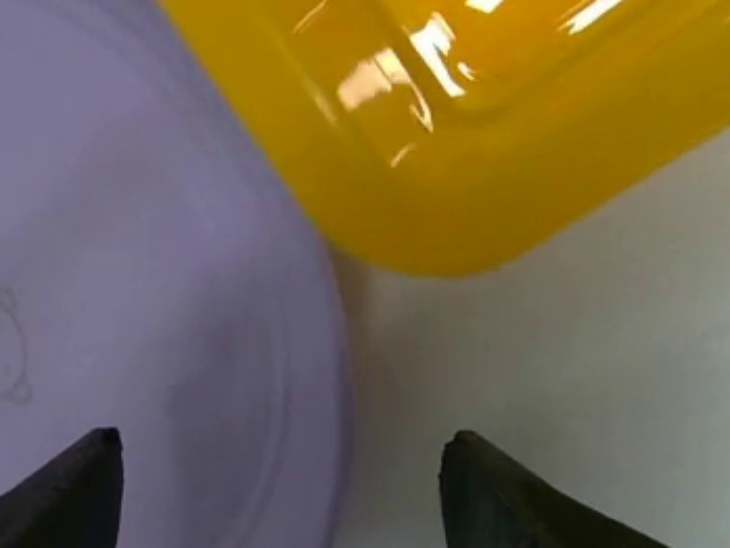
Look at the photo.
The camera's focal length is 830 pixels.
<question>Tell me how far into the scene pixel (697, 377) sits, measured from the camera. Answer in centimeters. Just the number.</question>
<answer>15.0</answer>
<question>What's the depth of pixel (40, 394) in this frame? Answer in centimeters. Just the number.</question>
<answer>17.9</answer>
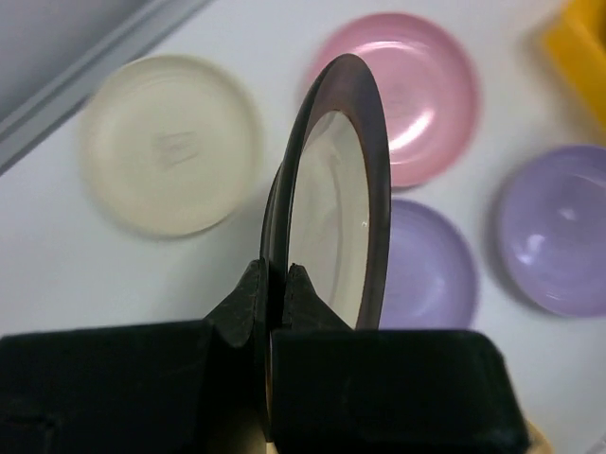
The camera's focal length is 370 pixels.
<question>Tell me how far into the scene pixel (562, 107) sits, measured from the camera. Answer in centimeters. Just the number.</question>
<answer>44.7</answer>
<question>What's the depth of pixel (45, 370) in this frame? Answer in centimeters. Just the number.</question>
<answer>3.2</answer>
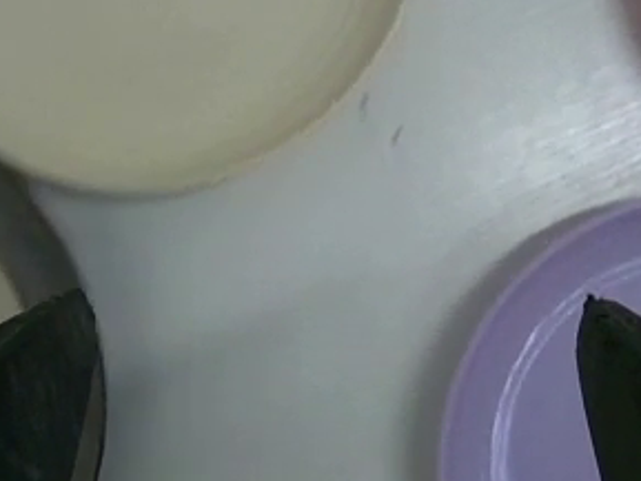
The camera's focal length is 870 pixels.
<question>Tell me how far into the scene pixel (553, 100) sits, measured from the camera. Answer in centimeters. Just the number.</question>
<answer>32.0</answer>
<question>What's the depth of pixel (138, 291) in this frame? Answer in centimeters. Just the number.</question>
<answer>33.1</answer>
